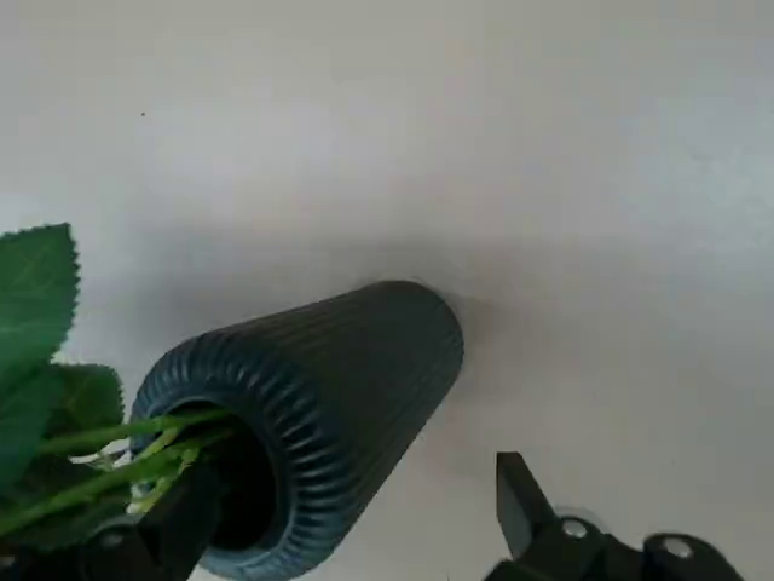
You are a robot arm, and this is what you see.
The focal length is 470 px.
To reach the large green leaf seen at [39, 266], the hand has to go left.
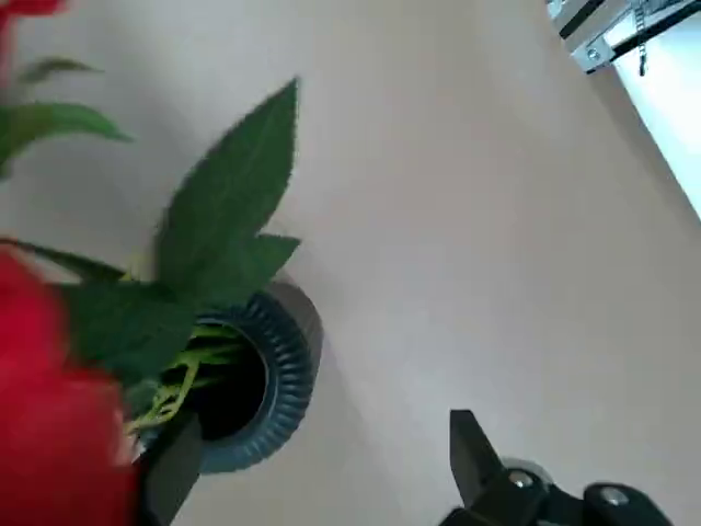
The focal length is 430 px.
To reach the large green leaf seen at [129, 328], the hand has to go left.
